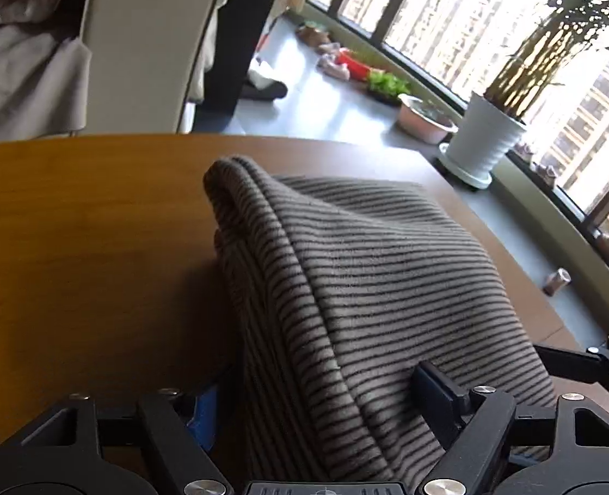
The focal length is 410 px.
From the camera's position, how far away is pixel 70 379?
0.16 meters

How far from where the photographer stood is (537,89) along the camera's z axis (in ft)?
5.17

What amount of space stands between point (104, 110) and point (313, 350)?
2.395 ft

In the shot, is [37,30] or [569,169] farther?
[569,169]

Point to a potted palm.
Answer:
(486, 141)

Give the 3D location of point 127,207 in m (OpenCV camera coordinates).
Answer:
(-0.119, -0.028, 0.255)

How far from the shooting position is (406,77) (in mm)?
2647

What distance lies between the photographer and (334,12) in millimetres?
3187

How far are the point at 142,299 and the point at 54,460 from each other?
0.15 metres

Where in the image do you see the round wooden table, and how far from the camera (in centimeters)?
(23, 251), 19.1 centimeters

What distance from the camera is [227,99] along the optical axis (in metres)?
1.39

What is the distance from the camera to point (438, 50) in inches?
95.16

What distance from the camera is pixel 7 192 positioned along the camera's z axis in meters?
0.21

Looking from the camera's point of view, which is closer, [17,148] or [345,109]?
[17,148]

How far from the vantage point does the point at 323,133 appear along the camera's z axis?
2008 mm

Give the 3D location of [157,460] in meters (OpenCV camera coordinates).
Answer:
(-0.030, 0.042, 0.071)

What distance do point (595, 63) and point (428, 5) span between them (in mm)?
1387

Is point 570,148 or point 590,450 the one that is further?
point 570,148

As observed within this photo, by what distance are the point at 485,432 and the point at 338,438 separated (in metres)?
0.06
